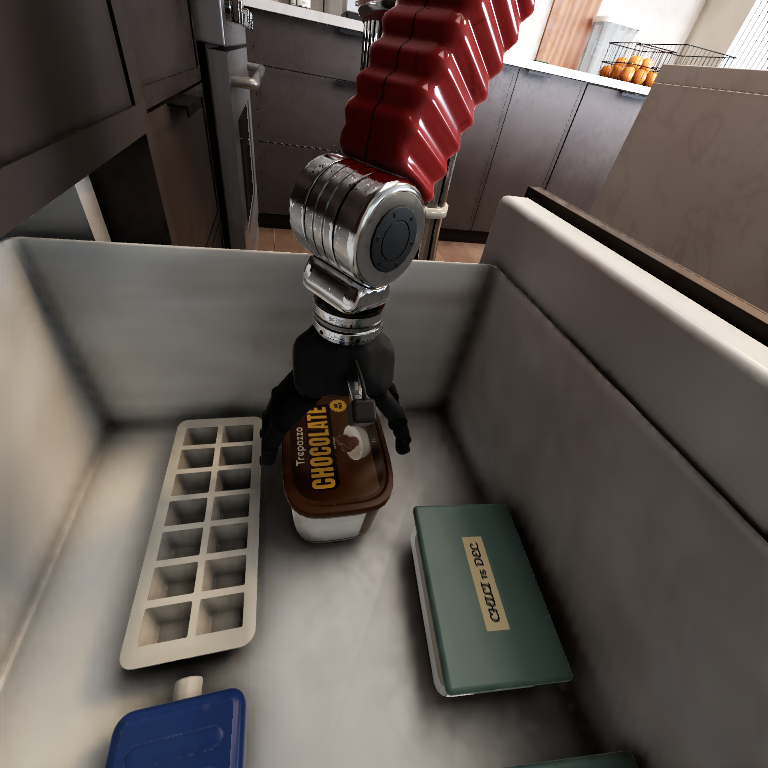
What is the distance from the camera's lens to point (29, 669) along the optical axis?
305mm

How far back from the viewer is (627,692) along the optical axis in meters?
0.289

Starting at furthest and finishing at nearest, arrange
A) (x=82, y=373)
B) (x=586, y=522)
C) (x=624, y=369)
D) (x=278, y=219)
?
(x=278, y=219), (x=82, y=373), (x=586, y=522), (x=624, y=369)

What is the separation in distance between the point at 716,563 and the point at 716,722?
102mm

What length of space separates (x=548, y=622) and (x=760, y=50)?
3549 millimetres

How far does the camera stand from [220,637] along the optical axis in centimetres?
31.5

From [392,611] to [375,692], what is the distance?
0.221 ft

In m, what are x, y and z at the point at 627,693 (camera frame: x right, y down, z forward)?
(0.194, 0.247, 0.289)

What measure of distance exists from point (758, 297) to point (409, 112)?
1.030 metres

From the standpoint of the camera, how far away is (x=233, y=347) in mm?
453

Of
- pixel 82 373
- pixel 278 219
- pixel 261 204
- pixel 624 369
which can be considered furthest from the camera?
pixel 278 219

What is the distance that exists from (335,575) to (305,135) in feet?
6.535

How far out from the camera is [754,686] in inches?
8.22

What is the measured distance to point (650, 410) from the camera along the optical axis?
27.0cm

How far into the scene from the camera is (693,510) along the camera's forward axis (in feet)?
0.779

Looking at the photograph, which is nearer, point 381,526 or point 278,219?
point 381,526

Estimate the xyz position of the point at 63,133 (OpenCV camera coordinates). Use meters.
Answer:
(-0.188, -0.147, 0.213)

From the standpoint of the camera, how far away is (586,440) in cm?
32.1

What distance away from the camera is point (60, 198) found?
0.339 meters

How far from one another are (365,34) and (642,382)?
856mm

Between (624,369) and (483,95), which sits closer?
(483,95)

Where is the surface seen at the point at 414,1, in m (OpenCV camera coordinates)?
(0.017, -0.219, 0.207)

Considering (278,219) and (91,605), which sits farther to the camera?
(278,219)
